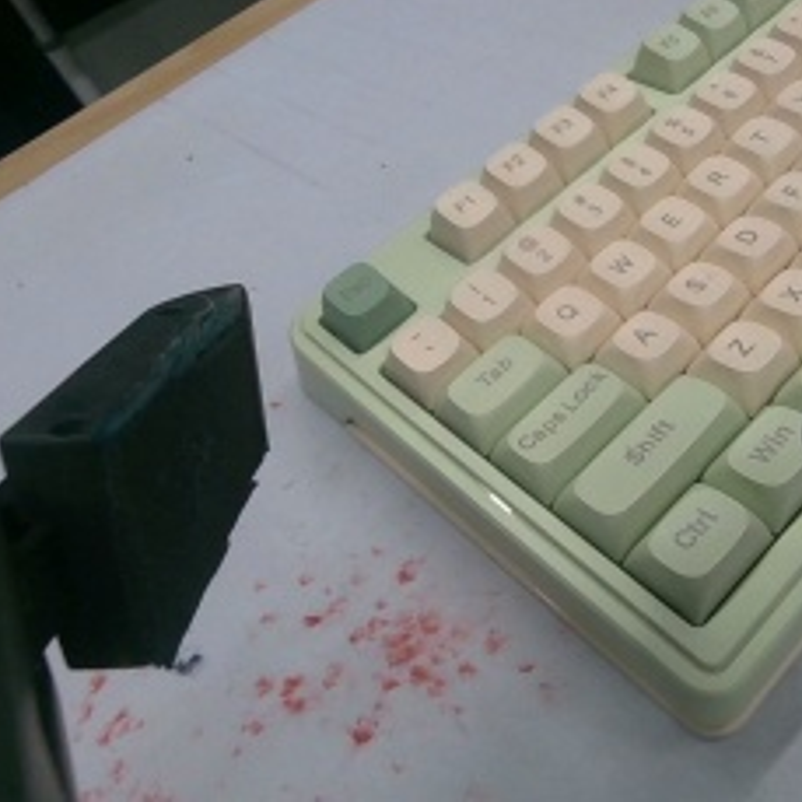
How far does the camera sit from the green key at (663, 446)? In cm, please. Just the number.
15.0
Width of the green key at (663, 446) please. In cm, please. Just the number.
1.6
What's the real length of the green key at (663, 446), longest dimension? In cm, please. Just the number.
4.0
